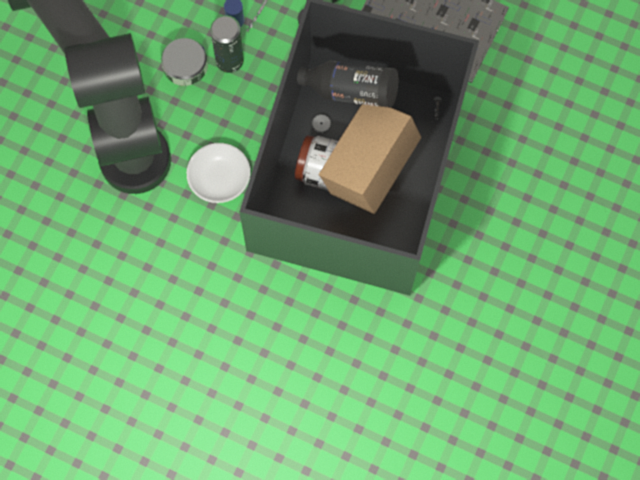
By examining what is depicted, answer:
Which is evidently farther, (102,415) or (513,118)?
(513,118)

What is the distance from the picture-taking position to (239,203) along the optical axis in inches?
89.25

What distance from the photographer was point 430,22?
236.2 cm

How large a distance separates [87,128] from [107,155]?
212 mm

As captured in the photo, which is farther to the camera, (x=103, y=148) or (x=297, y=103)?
(x=297, y=103)

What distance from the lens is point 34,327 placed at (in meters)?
2.20

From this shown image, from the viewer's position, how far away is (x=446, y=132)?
2306 mm

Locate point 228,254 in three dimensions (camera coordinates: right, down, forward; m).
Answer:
(-0.162, 0.026, 2.239)

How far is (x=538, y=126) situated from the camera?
7.590 feet

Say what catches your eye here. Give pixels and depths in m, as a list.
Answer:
- cylinder (234, 10): 2.317 m
- can (227, 44): 2.225 m

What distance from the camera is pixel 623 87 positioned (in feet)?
7.67

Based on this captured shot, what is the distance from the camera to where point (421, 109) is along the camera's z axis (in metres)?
2.32

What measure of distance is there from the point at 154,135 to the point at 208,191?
0.19 m

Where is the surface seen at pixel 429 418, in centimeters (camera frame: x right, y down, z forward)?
(18.6, 30.4, 215.3)

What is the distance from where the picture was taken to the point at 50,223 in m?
2.25

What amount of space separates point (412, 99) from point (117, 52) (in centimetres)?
60.6

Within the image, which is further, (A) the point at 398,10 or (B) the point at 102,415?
(A) the point at 398,10

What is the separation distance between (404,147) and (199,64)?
1.427 ft
